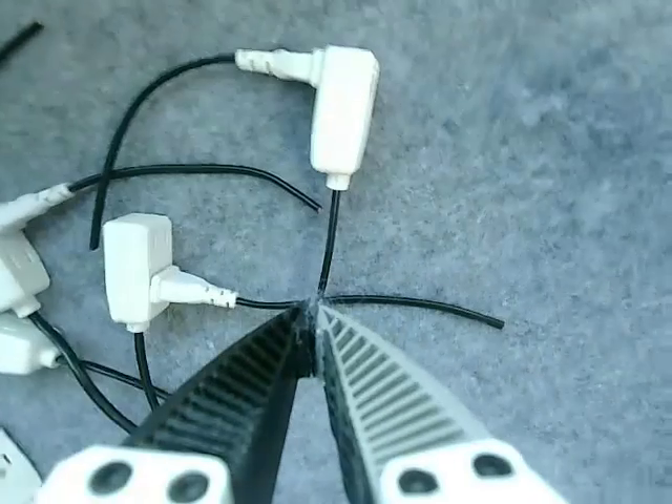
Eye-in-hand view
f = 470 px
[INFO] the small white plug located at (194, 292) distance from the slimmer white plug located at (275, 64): 10.8 centimeters.
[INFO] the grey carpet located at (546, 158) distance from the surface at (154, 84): 17.8 centimeters.
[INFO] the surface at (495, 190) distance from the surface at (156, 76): 16.2 centimeters.
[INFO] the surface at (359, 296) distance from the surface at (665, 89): 15.8 centimeters.
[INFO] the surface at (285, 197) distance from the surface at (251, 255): 3.4 centimeters.
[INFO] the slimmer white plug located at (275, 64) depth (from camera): 20.2 centimeters.
